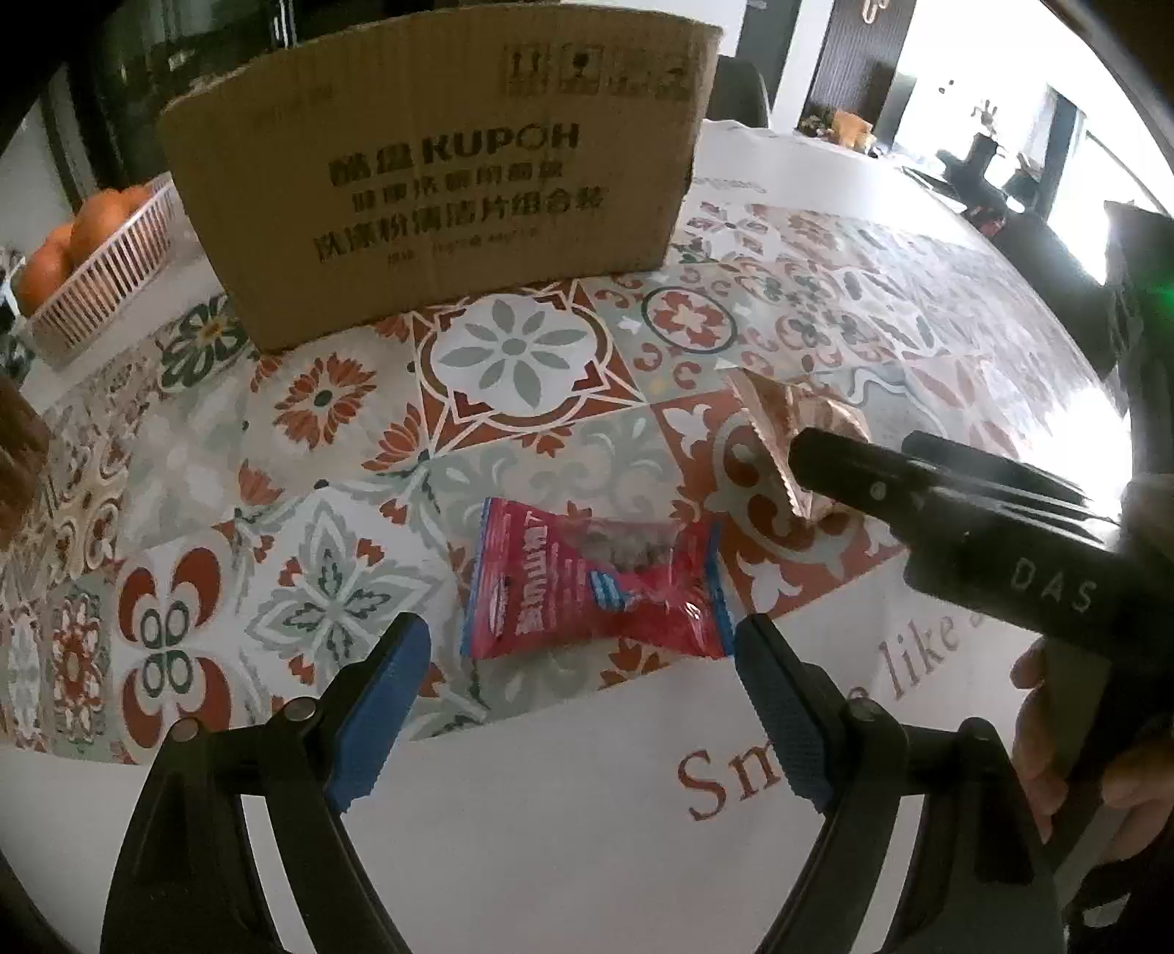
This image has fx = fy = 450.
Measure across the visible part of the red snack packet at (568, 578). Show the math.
Physical size ≈ 7.8 cm
Edge pixels: (472, 578), (718, 578)
Size in the image = 718 - 472 = 246 px
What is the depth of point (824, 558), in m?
0.161
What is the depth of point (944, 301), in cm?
28.4
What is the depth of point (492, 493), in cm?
16.4
